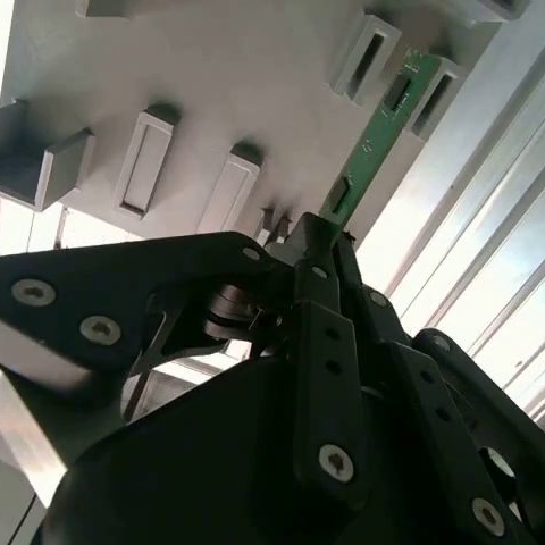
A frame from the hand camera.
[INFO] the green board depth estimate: 0.145 meters
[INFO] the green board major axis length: 0.062 meters
